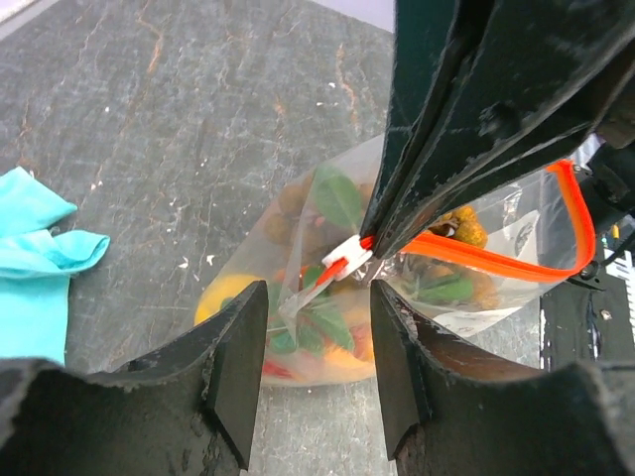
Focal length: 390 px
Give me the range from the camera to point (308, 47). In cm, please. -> That's 57.8 cm.
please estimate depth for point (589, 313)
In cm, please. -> Somewhere near 43.5 cm.
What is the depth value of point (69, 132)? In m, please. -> Depth: 0.415 m.
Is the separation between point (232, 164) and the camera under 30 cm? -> No
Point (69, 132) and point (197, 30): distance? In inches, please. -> About 9.6 in.
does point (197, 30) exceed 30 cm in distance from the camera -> Yes
